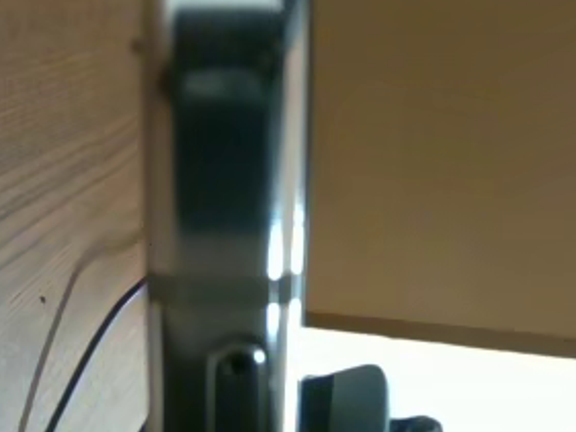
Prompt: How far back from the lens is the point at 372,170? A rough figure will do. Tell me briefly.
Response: Approximately 34 in.

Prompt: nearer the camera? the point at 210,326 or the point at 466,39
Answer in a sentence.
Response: The point at 210,326 is closer.

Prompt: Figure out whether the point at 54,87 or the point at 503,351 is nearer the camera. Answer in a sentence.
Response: Pretty sure it's the point at 54,87.

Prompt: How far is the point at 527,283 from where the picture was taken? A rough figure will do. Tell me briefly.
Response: About 34 in from the camera.

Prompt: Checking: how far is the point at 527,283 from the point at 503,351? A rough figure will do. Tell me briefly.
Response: Roughly 4 in in a straight line.

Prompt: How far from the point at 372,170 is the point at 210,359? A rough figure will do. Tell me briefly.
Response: 32 in or so.

